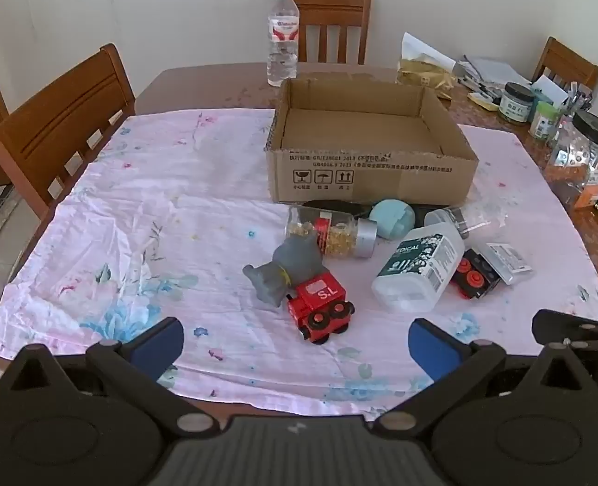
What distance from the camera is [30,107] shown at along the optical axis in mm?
426

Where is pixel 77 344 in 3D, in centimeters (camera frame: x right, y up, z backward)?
(-21.7, -10.0, -27.7)

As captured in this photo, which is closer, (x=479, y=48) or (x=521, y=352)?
(x=521, y=352)

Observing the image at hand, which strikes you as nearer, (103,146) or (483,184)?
(483,184)

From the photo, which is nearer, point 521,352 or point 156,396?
point 156,396

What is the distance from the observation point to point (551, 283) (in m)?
0.333

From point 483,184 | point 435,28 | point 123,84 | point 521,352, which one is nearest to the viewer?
point 521,352

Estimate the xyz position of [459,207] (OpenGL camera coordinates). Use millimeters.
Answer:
(209, 46, -413)

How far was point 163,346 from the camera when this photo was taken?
117mm

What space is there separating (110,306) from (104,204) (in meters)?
0.166

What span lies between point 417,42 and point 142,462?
766 millimetres

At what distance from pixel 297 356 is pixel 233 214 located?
19.2 centimetres

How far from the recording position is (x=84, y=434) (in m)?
0.048

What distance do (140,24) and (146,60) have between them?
0.189 m

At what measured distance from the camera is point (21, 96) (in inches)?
53.36

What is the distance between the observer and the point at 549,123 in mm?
539

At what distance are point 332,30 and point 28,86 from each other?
164.8cm

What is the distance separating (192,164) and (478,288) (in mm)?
397

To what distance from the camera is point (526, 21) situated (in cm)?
109.7

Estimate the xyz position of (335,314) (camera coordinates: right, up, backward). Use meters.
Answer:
(0.031, -0.060, -0.287)

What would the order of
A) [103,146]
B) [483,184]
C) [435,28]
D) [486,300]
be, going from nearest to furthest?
[486,300] < [483,184] < [103,146] < [435,28]

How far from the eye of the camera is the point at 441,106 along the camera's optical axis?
1.535 ft

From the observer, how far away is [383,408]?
252 mm
